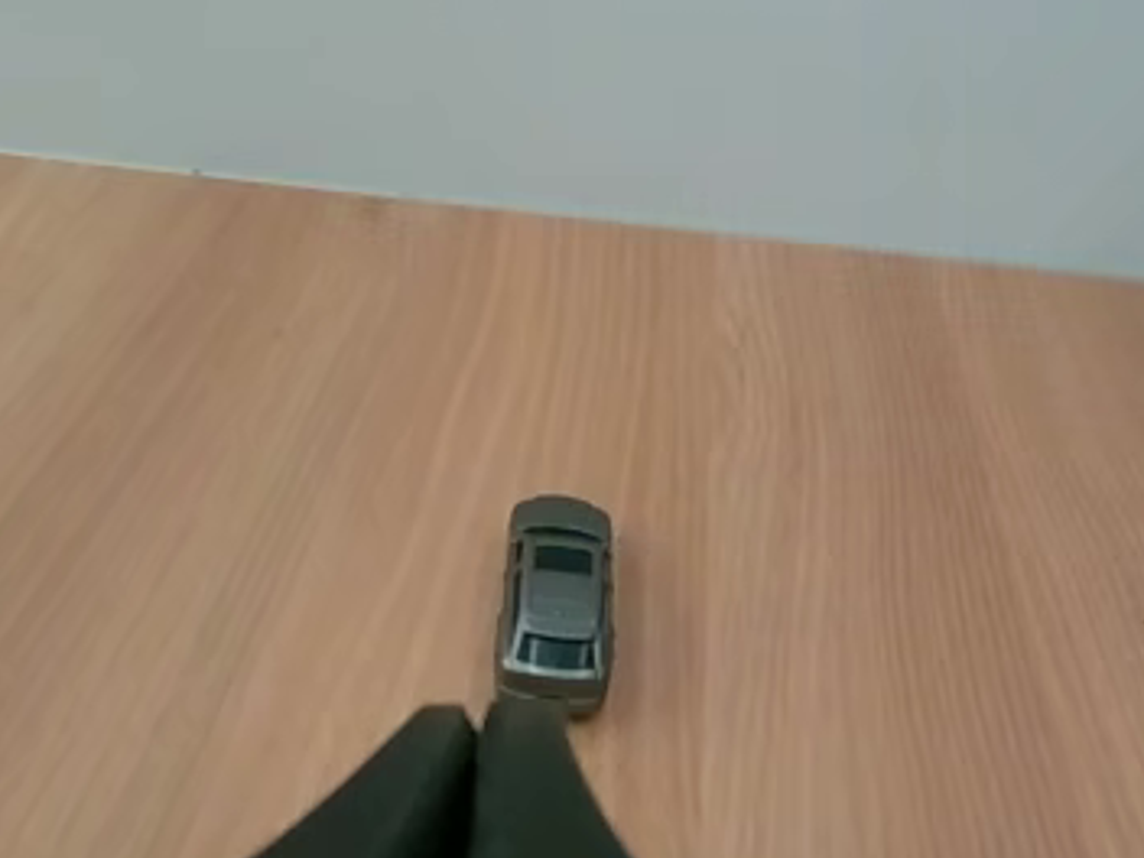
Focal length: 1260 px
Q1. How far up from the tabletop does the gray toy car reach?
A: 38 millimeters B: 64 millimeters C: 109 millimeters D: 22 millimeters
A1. D: 22 millimeters

